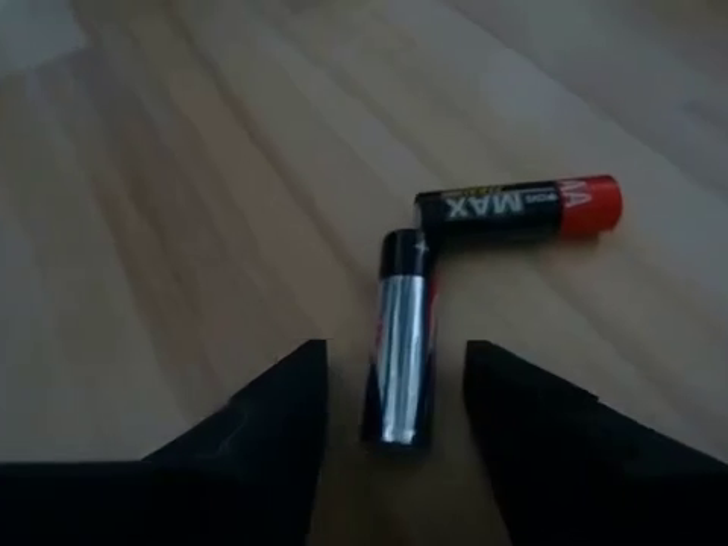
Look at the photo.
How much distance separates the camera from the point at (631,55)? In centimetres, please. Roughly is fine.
around 16 cm

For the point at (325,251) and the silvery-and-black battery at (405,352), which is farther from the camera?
the point at (325,251)

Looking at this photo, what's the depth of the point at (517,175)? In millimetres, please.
around 137 mm

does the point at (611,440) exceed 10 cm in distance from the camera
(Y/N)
N

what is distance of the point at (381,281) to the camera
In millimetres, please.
around 110 mm

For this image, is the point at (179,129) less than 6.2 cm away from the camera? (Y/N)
N

